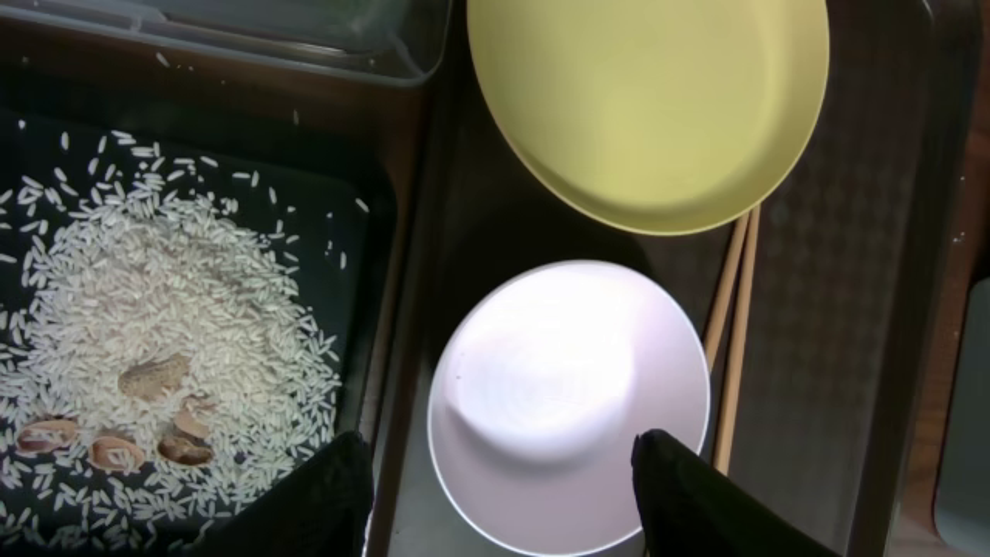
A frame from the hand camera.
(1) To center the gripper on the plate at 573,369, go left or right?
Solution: Right.
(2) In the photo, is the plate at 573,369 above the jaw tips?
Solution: Yes.
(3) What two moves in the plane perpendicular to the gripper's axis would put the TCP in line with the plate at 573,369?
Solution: Right by 3.7 cm, down by 7.5 cm.
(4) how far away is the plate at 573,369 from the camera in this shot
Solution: 24.5 cm.
